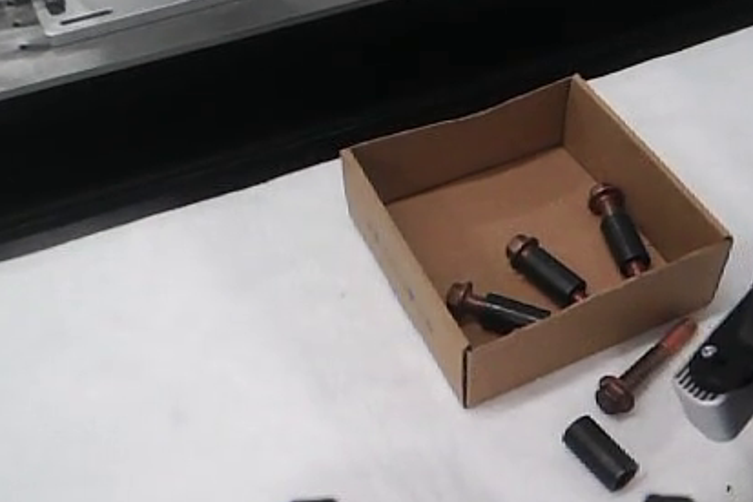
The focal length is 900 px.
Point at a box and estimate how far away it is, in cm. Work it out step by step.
Position in the image: (587, 329)
Edges: (390, 287), (667, 169)
Span in the image = √((667 − 390)² + (287 − 169)²) = 301 px
Real span ≈ 15.8 cm
Distance = focal length × real span ÷ span in the image = 900 × 15.8 ÷ 301 = 47.2 cm
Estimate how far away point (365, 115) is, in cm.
60.4
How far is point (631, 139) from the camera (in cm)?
48.7
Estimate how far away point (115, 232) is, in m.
0.511
